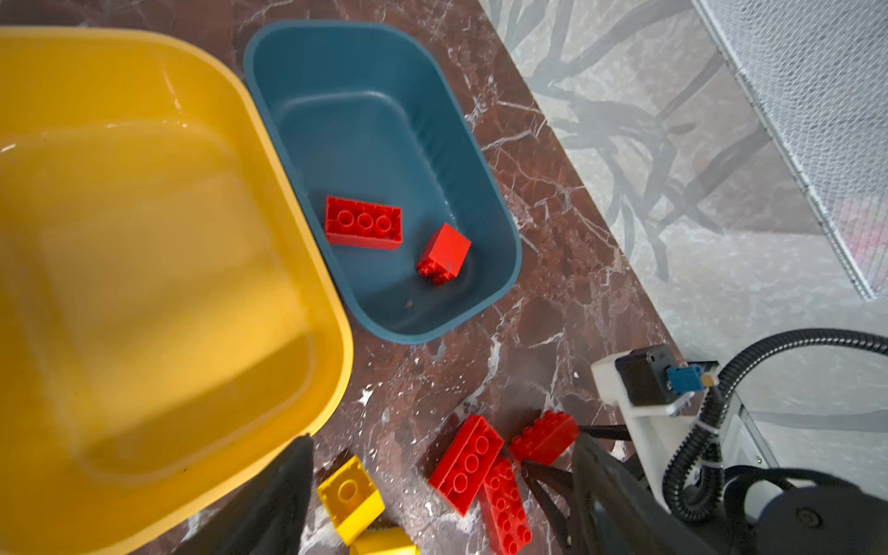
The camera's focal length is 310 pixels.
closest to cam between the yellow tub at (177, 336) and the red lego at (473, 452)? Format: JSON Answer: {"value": "yellow tub"}
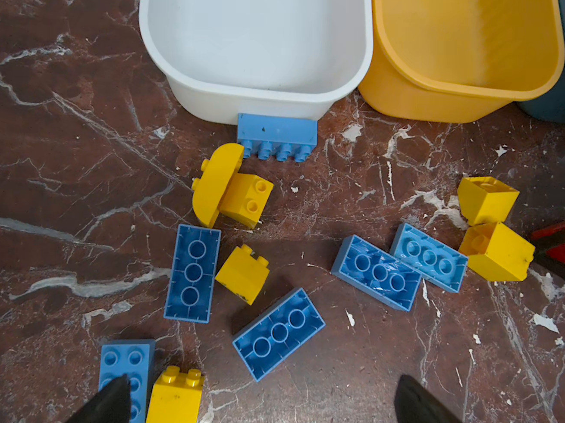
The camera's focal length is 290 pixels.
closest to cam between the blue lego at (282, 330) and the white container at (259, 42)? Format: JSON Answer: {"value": "blue lego"}
